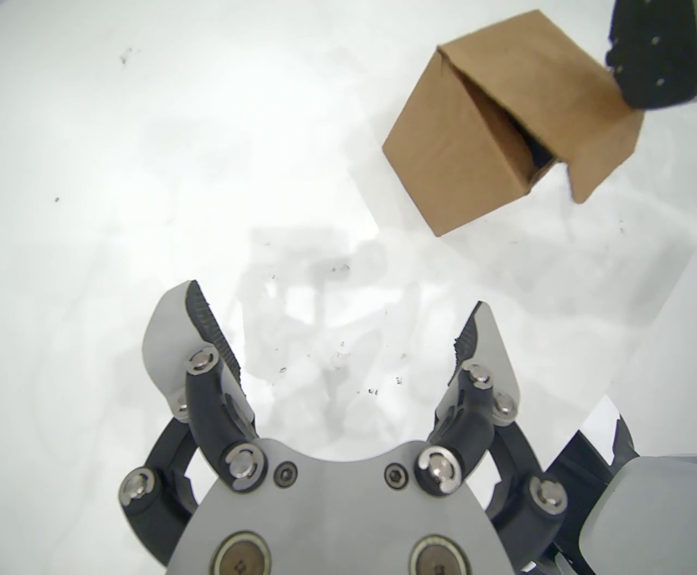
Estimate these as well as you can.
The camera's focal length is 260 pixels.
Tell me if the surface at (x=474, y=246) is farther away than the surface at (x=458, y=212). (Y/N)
Y

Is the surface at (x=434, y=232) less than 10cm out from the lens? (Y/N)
N

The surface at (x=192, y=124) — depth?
Depth: 17.2cm.

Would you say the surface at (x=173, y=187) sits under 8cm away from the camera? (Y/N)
N

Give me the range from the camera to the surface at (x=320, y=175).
Roughly 18.4cm.

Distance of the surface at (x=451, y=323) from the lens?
19.5cm.

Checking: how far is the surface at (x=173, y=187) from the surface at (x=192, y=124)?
I get 4.6cm.

